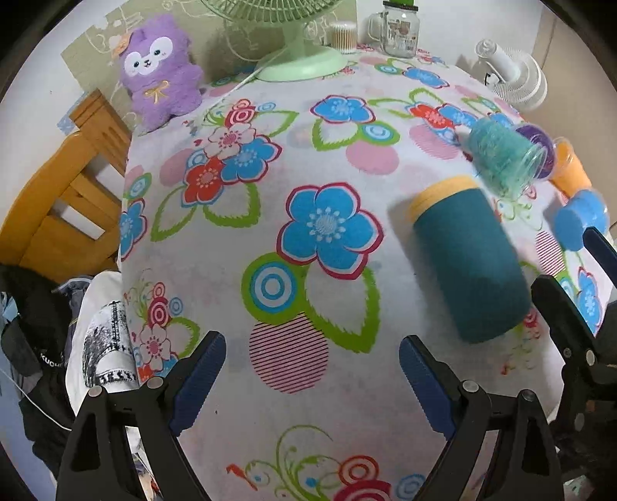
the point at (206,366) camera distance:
8.8 cm
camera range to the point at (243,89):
30.5 cm
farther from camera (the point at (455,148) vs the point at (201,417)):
the point at (455,148)
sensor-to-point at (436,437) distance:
12.5 cm
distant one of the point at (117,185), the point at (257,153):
the point at (117,185)
